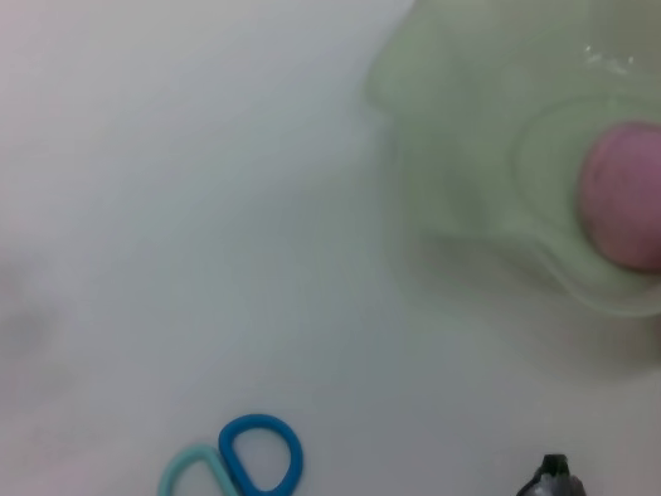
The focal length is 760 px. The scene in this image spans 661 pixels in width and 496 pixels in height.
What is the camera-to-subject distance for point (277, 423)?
0.286 metres

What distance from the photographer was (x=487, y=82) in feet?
1.205

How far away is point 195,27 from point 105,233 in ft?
0.489

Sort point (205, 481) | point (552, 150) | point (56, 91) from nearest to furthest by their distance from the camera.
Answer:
point (205, 481)
point (552, 150)
point (56, 91)

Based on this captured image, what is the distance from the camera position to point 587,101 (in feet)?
1.217

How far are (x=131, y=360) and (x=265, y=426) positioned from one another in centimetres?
6.5

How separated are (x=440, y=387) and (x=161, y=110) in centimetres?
20.9

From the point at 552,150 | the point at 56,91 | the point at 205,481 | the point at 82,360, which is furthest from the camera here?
the point at 56,91

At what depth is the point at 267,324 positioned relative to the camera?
31.7 centimetres

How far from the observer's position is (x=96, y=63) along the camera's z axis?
42.5 cm

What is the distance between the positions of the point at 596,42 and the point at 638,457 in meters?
0.204

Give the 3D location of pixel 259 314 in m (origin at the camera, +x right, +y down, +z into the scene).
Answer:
(-0.030, 0.028, 0.320)

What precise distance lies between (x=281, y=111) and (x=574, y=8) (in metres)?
0.152

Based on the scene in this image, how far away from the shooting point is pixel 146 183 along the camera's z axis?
369mm

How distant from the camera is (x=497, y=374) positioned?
0.294 meters

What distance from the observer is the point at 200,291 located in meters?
0.329

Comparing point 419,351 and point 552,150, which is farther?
point 552,150

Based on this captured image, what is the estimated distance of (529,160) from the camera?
0.354m

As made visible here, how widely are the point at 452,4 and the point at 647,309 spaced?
173 mm

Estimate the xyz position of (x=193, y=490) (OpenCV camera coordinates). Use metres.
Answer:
(-0.049, 0.087, 0.277)

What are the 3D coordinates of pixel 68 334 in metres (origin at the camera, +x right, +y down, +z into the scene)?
(-0.109, 0.036, 0.322)

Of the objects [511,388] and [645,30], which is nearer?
[511,388]

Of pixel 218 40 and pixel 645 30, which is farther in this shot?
pixel 218 40
